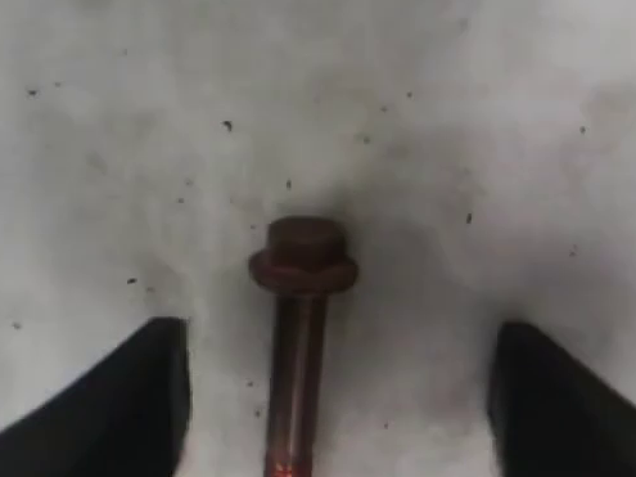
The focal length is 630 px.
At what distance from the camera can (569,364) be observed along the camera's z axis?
9.9 centimetres

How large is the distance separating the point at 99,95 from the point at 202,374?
6.4 cm

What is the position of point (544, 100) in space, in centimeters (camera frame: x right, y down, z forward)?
(4.2, -2.5, 11.5)

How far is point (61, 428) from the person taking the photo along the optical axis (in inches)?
3.18

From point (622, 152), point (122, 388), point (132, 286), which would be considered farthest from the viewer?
point (132, 286)

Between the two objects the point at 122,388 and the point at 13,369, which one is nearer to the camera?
the point at 122,388

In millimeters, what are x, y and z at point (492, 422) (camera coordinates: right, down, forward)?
(32, 34, 120)

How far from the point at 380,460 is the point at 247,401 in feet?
0.104

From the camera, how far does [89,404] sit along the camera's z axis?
8.7 cm

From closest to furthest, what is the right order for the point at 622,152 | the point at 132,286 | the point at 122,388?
the point at 122,388, the point at 622,152, the point at 132,286

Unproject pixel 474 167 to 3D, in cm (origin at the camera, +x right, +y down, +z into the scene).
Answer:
(3.0, -1.4, 12.1)

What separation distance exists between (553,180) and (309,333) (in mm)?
56

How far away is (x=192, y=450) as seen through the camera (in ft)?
0.491

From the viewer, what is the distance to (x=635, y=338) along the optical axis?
12.5cm

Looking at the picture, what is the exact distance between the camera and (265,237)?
0.131m

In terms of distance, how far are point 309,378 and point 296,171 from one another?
42 millimetres

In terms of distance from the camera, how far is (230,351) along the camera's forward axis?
0.141 m

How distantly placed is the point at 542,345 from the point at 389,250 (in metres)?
0.036

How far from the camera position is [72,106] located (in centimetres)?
13.2

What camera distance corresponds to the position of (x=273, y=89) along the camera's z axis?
0.405 feet

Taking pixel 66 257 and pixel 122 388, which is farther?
pixel 66 257
